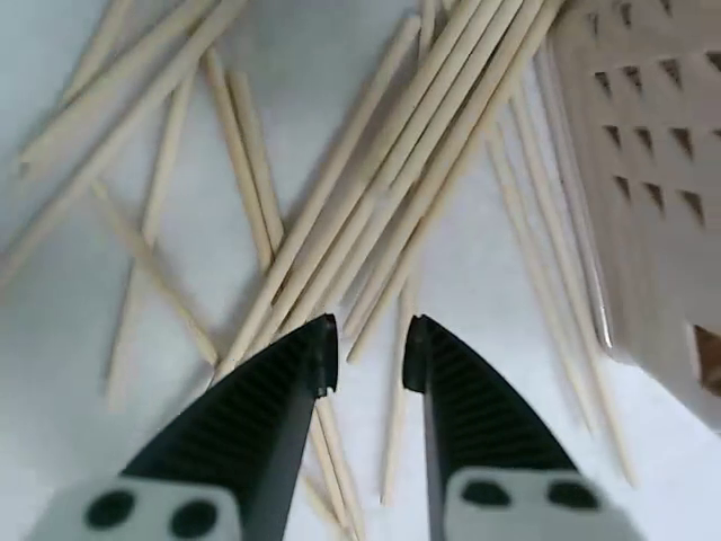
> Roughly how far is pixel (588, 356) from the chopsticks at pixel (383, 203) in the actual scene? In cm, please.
It comes to 10.7 centimeters.
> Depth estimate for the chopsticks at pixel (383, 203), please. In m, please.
Somewhere near 0.189 meters.
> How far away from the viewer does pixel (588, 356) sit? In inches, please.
8.3 inches from the camera.
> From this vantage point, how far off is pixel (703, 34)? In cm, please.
Looks like 10.6 centimeters.
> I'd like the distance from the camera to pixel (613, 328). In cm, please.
Roughly 20.5 centimeters from the viewpoint.
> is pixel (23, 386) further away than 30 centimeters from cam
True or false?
False
